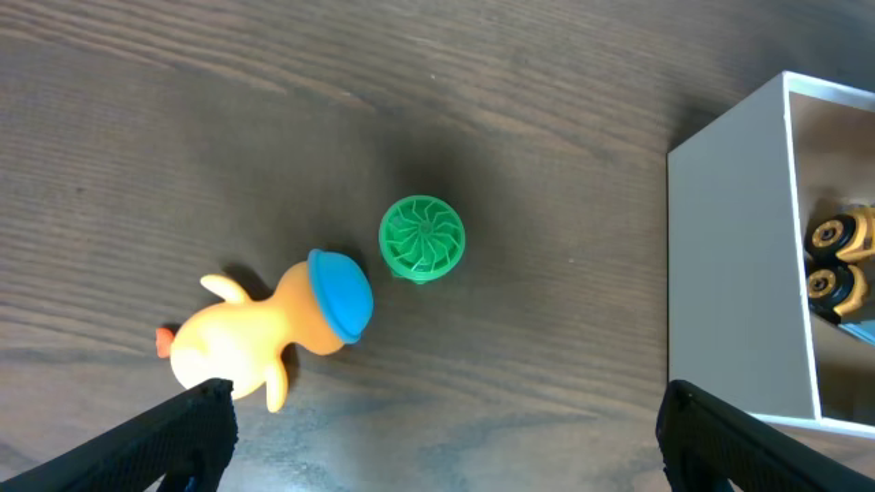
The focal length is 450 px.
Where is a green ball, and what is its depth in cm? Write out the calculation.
Location: (420, 226)
Edges: (380, 250), (462, 226)
Apparent span = √((462 - 380)² + (250 - 226)²) = 85 px
Actual span ≈ 5.1 cm
Depth = focal length · actual span / apparent span = 450 · 5.1 / 85 = 27.0 cm
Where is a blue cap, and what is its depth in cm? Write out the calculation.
Location: (342, 287)
Edges: (325, 252), (360, 332)
Apparent span = √((360 - 325)² + (332 - 252)²) = 87 px
Actual span ≈ 4.6 cm
Depth = focal length · actual span / apparent span = 450 · 4.6 / 87 = 23.8 cm
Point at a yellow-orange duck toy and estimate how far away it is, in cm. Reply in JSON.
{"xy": [229, 342], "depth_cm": 21.3}
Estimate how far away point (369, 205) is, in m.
0.290
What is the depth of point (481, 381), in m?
0.273
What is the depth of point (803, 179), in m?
0.336
